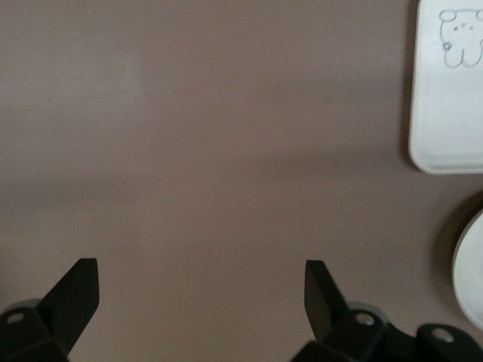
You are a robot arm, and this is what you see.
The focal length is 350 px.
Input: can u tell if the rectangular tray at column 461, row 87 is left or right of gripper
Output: right
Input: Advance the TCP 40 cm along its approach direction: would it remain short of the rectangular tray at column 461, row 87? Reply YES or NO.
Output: NO.
